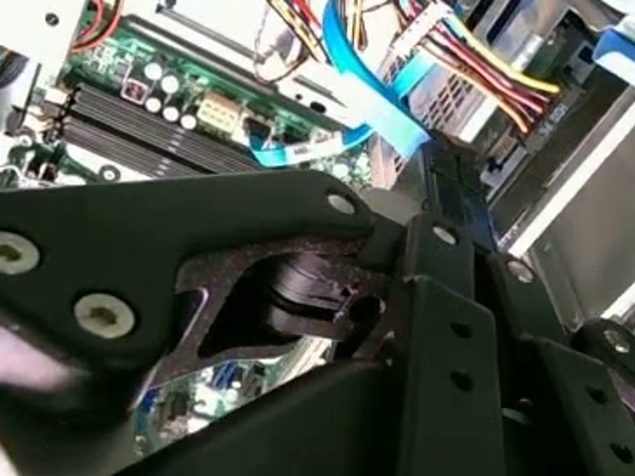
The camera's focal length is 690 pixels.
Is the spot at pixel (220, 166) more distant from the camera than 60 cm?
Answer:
No
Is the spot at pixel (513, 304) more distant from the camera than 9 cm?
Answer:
Yes
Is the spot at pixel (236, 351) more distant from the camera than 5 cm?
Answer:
Yes
